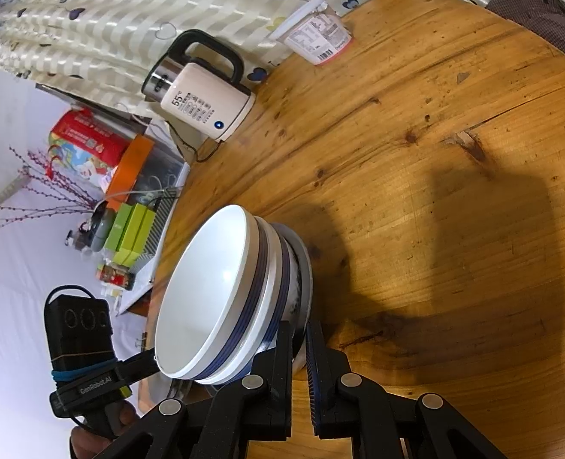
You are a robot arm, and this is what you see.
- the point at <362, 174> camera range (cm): 19.5
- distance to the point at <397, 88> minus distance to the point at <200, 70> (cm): -26.1
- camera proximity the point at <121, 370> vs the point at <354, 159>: point at <121, 370>
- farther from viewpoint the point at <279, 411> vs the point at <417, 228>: point at <417, 228>
